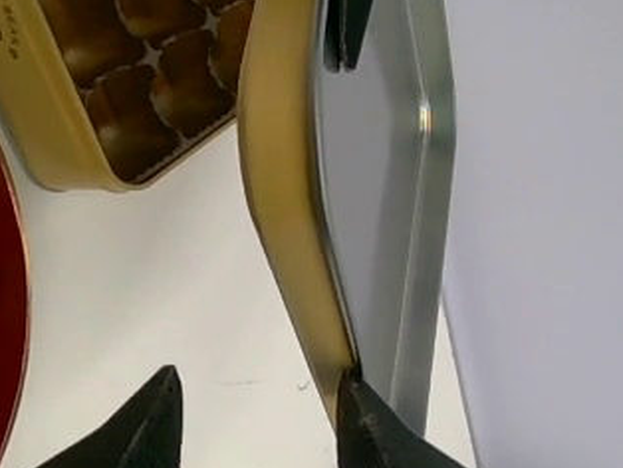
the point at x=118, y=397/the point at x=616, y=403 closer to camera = point at x=118, y=397
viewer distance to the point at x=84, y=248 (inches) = 14.9
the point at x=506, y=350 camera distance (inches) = 28.5
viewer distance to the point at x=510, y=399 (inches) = 29.6
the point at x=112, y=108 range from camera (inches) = 13.4
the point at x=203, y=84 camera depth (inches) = 14.8
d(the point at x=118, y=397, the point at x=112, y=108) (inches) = 6.0
